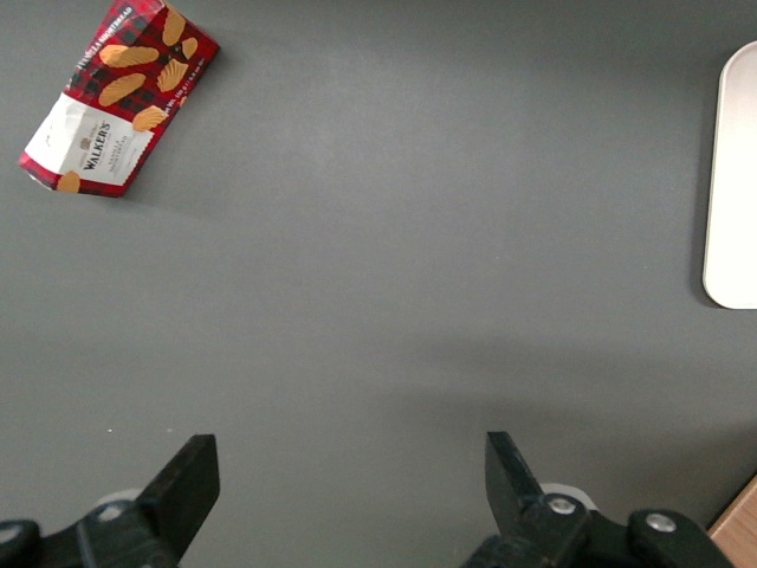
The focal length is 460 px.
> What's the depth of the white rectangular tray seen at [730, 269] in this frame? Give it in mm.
Roughly 486mm.
